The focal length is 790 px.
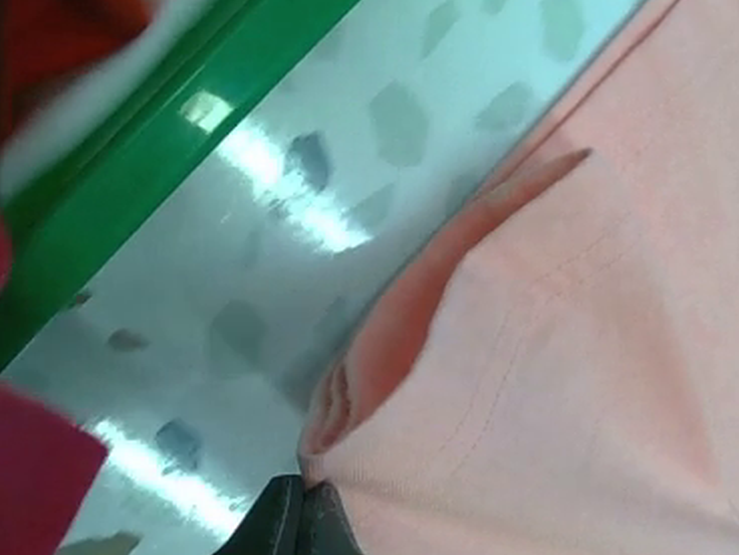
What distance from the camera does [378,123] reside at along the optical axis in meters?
0.194

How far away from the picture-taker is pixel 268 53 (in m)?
0.134

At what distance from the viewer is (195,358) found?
0.188 meters

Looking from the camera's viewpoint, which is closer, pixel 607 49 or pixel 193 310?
pixel 193 310

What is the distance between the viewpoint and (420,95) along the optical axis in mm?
197

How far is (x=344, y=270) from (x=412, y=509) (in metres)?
0.070

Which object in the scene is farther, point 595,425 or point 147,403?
point 595,425

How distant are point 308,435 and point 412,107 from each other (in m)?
0.086

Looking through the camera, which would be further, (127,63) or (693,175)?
(693,175)

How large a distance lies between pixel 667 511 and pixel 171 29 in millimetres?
210

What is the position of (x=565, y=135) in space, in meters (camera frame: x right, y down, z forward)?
(0.052, -0.037, 0.213)

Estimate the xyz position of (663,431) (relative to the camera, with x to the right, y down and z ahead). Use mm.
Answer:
(92, 48, 242)

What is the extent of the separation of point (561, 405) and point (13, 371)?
14.5 centimetres

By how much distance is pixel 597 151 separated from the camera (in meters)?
0.218

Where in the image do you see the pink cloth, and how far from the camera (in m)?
[695,280], 0.239 m

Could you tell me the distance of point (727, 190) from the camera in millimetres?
237

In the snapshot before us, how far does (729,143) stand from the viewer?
0.769ft

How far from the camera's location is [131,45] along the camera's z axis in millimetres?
131
